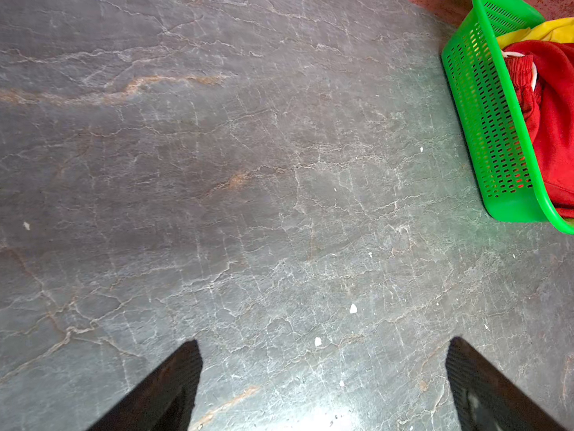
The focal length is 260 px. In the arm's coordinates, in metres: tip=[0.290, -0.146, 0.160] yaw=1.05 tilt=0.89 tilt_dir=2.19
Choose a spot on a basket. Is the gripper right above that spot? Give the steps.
Basket: pixel (487, 133)
Going straight down, the gripper lands at: (236, 322)
Error right in the image ~ 0.343 m
Error up in the image ~ 0.242 m
Image right, in the arm's axes = (cos(yaw), sin(yaw)) = (cos(1.05), sin(1.05)) = (0.498, 0.867)
Image up, in the arm's axes = (-sin(yaw), cos(yaw)) = (-0.867, 0.498)
Move = error right * image right + error up * image up = 0.343 * (0.498, 0.867) + 0.242 * (-0.867, 0.498) = (-0.039, 0.418) m
Goal = tip + move = (0.290, -0.146) + (-0.039, 0.418) = (0.251, 0.272) m
Length of the move = sqrt((-0.039)**2 + 0.418**2) = 0.420 m
Lined up (within 0.02 m)? 0.420 >= 0.02, so no
